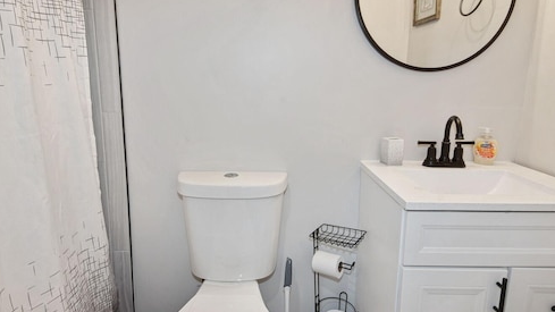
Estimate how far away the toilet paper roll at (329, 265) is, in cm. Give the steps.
Endpoints: (311, 259), (343, 270)
Real size ~ 12.5 cm
Apparent size = sqrt((343 - 311)**2 + (270 - 259)**2) = 34 px
Focal length ~ 330 px
Distance from the camera = focal length * real size / apparent size = 330 * 12.5 / 34 = 121.3 cm
